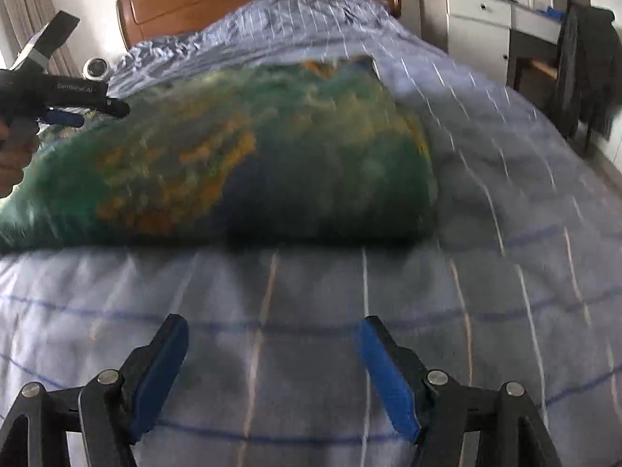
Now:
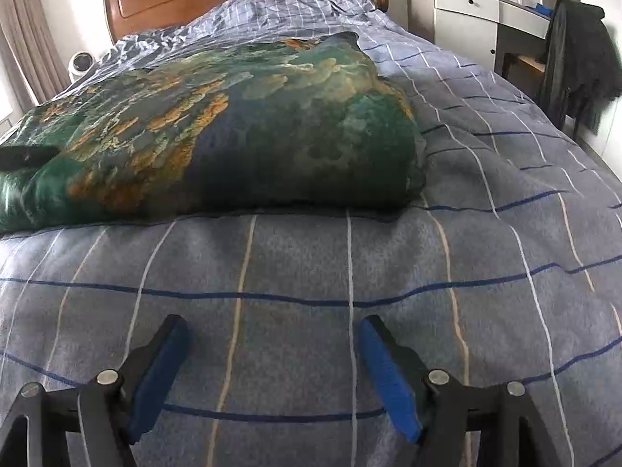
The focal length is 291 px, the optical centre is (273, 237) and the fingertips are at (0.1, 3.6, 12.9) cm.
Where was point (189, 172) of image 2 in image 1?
[217, 209]
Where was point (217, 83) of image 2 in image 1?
[243, 116]
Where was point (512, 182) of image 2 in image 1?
[521, 216]
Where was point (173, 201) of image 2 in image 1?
[199, 232]
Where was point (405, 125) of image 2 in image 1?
[420, 166]
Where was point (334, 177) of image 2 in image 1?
[352, 214]
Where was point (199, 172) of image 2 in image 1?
[226, 209]
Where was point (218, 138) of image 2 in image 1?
[246, 177]
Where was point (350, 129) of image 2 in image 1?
[370, 175]
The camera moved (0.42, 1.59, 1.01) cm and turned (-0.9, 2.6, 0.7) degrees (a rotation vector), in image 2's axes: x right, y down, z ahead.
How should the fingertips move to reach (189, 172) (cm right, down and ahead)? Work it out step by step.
Match in image 1: (217, 209)
Lens distortion: small
With the camera's turn undone = (217, 209) rotated by (0.9, -2.6, -0.7) degrees = (203, 205)
Shift in y = 205 - 172 = 33 px
Pixels from centre = 205 - 237 = -32 px
Depth = (focal length · move down - pixels from centre · move ahead) / shift = (291 · 1.59 - (-32) · 1.01) / 33 = (462.69 - (-32.32)) / 33 = 495.01 / 33 = 15.0 cm
Right of the camera ≈ -4.5 cm
Down from the camera ≈ -3.5 cm
Offset = (right, down, depth) - fingertips = (-4.5, -3.5, 15.0) - (0.1, 3.6, 12.9) = (-4.6, -7.1, 2.1) cm
Is that point where the fingertips would close? no
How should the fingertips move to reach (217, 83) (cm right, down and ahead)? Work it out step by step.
Match in image 1: (243, 116)
Lens distortion: too large to triangulate
Depth ≈ 15.8 cm
Right of the camera ≈ -3.5 cm
Down from the camera ≈ -9.5 cm
Offset = (right, down, depth) - fingertips = (-3.5, -9.5, 15.8) - (0.1, 3.6, 12.9) = (-3.6, -13.1, 2.9) cm
Is that point where the fingertips would close? no
